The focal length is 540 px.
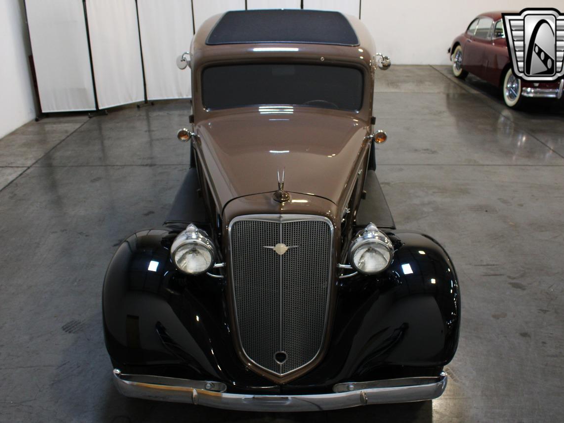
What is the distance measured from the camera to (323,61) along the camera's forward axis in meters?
3.95

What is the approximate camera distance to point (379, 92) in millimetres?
10425

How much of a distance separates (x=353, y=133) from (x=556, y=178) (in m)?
3.63

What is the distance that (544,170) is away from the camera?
639 cm

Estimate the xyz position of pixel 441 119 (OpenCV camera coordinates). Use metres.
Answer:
(2.56, -1.48, 8.61)

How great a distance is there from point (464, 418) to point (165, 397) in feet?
5.27

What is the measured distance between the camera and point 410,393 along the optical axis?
250 centimetres

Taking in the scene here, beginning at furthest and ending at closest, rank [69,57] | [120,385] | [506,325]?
[69,57] → [506,325] → [120,385]

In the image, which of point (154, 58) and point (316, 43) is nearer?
point (316, 43)

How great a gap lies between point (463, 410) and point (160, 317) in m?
1.73

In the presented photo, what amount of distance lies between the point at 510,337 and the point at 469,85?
8.69 metres

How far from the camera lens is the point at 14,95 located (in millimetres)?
8062

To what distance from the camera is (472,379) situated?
3191 millimetres

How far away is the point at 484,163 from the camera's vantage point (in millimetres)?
6630

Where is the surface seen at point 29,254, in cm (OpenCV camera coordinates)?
(-213, 36, 450)

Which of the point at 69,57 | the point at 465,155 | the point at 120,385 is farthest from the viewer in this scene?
the point at 69,57

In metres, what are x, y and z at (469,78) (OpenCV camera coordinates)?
(4.15, -2.96, 11.92)

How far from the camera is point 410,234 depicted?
2976 mm

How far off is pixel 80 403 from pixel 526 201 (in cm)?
461

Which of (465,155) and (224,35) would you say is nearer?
(224,35)

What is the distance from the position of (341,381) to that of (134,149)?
211 inches

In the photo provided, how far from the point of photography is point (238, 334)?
2736mm
